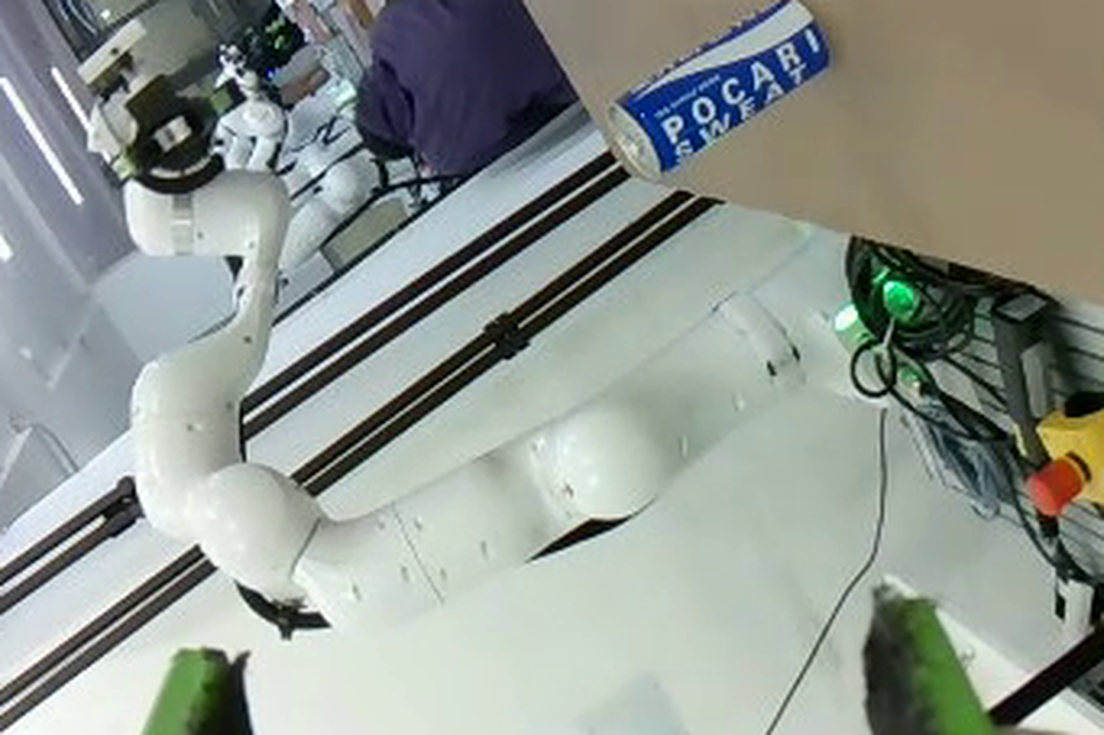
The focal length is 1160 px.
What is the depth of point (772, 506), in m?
1.498
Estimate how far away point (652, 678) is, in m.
1.441
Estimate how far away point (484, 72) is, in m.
2.284
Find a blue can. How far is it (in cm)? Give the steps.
Pixel: (713, 89)
Endpoints: (695, 52), (743, 125)
Span in pixels = sqrt((743 - 695)^2 + (125 - 52)^2) = 87 px
Physical span: about 5.1 cm
Distance = focal length * physical span / span in pixels = 1160 * 5.1 / 87 = 68.0 cm
